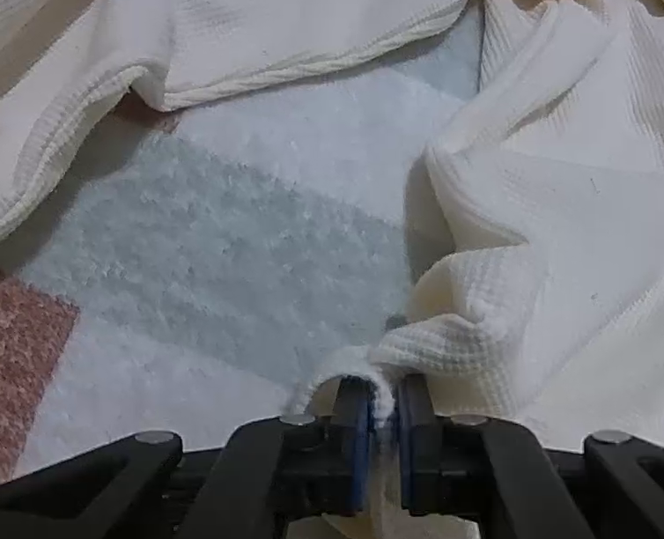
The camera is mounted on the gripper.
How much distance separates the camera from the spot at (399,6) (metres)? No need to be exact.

About 0.25 m

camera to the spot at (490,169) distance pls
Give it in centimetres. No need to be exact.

About 22 cm

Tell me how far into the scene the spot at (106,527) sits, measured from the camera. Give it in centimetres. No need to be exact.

About 7 cm

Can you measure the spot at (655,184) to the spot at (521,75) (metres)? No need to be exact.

About 0.07 m

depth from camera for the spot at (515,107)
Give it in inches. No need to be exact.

About 9 in

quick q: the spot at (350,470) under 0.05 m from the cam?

No

